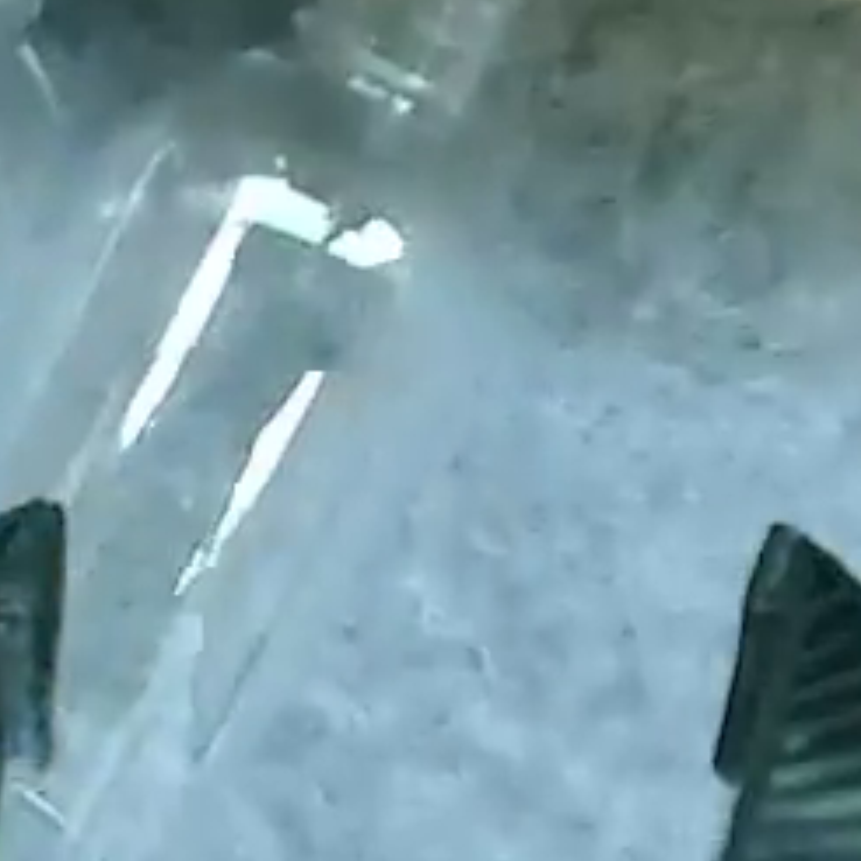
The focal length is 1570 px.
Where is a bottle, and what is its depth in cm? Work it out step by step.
Pixel: (229, 407)
Edges: (25, 407), (372, 537)
Size in pixels = √((372 − 25)² + (537 − 407)²) = 371 px
Actual size ≈ 4.2 cm
Depth = focal length × actual size / size in pixels = 1570 × 4.2 / 371 = 17.8 cm
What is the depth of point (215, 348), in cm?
17.4
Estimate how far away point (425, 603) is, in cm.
17.8
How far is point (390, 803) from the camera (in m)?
0.183
